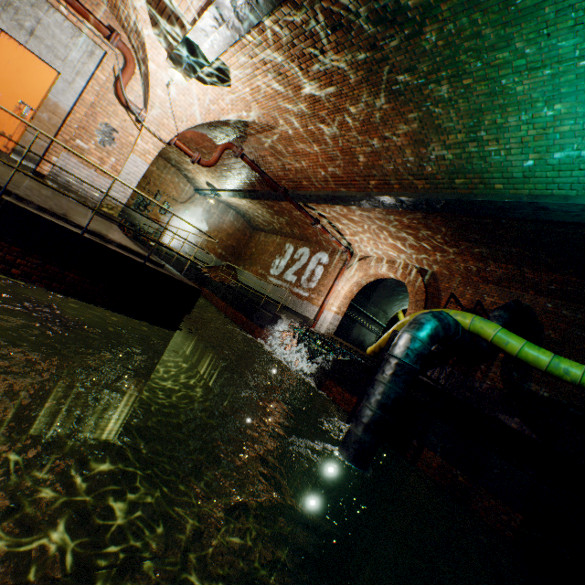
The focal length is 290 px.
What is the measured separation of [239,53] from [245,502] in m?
10.9

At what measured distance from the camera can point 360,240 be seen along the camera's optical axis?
12.6 m

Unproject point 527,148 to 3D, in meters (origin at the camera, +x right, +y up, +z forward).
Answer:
(3.69, 2.26, 4.59)

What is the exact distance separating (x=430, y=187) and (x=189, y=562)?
9.69 meters

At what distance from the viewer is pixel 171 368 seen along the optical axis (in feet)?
47.9

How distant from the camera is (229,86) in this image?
6887 mm

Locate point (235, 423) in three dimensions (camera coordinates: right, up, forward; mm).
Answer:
(-2209, -5073, 11312)

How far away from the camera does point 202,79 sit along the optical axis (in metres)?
7.01

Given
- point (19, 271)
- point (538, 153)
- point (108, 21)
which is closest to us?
point (538, 153)

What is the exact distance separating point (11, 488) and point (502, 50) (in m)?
10.5

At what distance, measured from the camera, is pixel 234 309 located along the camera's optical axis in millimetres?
14844

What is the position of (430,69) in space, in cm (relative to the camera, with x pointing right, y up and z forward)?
(206, 331, 434)

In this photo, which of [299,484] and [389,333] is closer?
[389,333]

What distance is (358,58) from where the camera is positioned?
15.5 feet

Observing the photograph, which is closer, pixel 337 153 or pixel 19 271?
pixel 19 271

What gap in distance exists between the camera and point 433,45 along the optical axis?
399 centimetres

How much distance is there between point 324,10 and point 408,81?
1.65 metres

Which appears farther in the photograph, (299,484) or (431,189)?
(299,484)

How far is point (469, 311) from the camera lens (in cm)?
910

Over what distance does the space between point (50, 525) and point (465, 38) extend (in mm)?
10249

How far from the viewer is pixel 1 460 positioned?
5641mm

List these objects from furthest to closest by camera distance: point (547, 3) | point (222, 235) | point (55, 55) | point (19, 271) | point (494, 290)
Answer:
point (222, 235)
point (494, 290)
point (55, 55)
point (19, 271)
point (547, 3)

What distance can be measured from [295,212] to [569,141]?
10.4m
